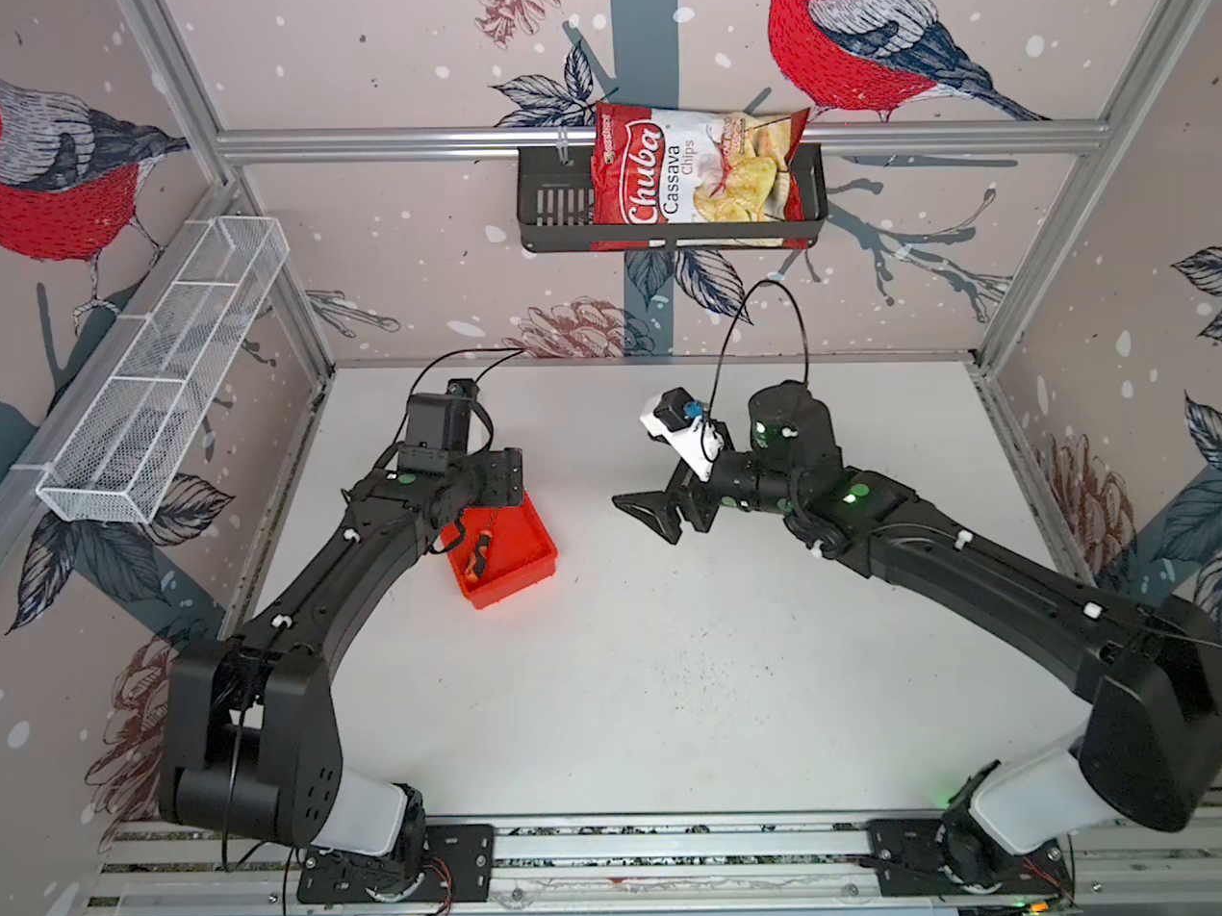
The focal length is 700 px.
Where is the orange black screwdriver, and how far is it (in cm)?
(475, 569), 95.4 cm
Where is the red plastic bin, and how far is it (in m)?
(517, 561), 0.945 m
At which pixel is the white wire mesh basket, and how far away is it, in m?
(179, 353), 0.815 m
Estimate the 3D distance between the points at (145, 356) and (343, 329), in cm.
46.0
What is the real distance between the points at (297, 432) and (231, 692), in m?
0.82
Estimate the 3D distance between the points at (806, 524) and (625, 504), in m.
0.20
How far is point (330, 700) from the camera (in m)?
0.46
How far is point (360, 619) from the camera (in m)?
0.53
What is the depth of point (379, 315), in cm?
120.3
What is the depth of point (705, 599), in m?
0.95
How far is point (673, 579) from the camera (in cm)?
96.9
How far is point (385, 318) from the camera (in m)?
1.21
